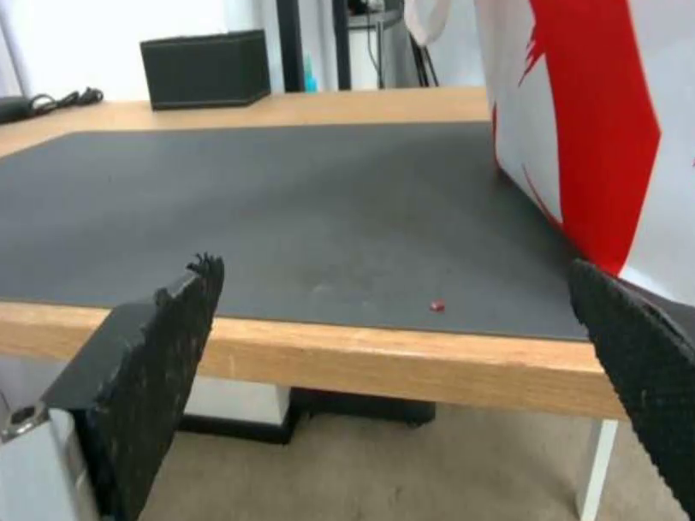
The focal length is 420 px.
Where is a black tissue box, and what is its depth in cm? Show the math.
Location: (222, 68)
Opposite edges: (147, 77), (268, 66)
Size in pixels = √((268 − 147)² + (77 − 66)²) = 121 px
Actual size ≈ 22.8 cm
Distance from the camera = focal length × actual size ÷ size in pixels = 420 × 22.8 ÷ 121 = 79.1 cm
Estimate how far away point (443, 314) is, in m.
0.26
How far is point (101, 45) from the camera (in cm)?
92.7
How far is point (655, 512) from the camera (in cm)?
101.3
